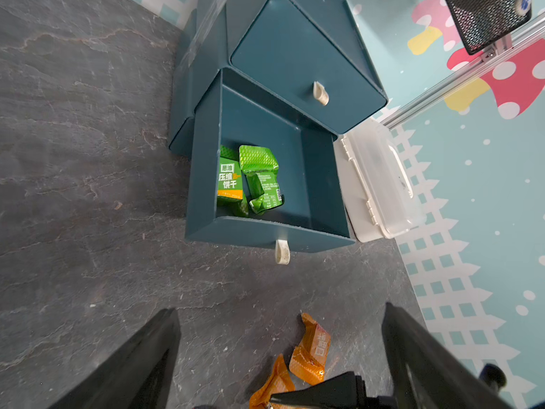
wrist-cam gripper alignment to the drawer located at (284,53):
0.7 cm right, 9.4 cm up
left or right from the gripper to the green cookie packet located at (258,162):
left
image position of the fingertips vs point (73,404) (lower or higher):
higher
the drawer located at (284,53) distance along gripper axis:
18.3 cm
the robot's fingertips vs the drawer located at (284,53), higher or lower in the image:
lower
